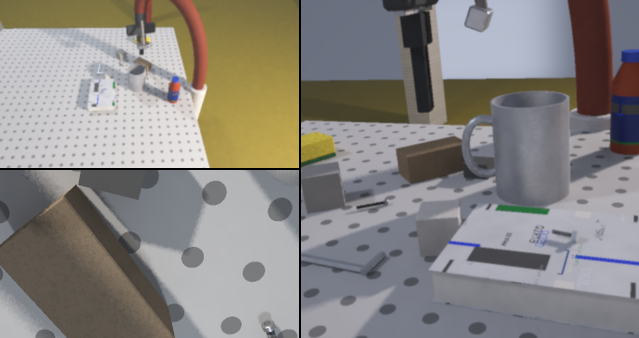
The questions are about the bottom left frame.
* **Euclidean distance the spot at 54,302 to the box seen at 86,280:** 2.0 centimetres
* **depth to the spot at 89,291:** 16.0 centimetres
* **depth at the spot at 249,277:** 20.4 centimetres
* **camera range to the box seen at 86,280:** 15.8 centimetres
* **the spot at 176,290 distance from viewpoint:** 20.4 centimetres
